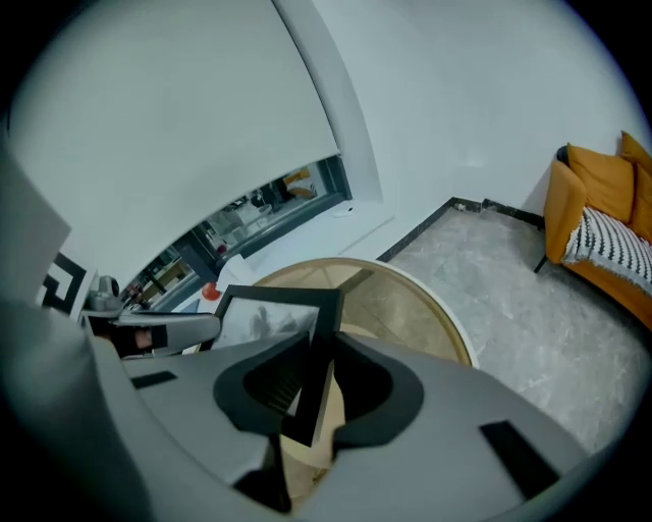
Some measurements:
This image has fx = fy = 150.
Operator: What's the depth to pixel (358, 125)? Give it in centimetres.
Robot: 52.9 centimeters.
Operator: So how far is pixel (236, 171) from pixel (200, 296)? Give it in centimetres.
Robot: 60.2 centimeters.
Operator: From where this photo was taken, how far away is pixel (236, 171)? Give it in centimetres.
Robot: 51.6 centimeters.
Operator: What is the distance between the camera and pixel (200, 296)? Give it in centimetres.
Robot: 62.2 centimeters.
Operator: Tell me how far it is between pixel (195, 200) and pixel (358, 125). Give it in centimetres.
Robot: 73.5 centimeters.
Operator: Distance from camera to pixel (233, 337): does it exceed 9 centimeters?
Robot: Yes.
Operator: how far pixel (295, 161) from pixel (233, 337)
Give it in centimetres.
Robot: 70.7 centimeters.
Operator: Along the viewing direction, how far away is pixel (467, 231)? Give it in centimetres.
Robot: 87.1 centimeters.
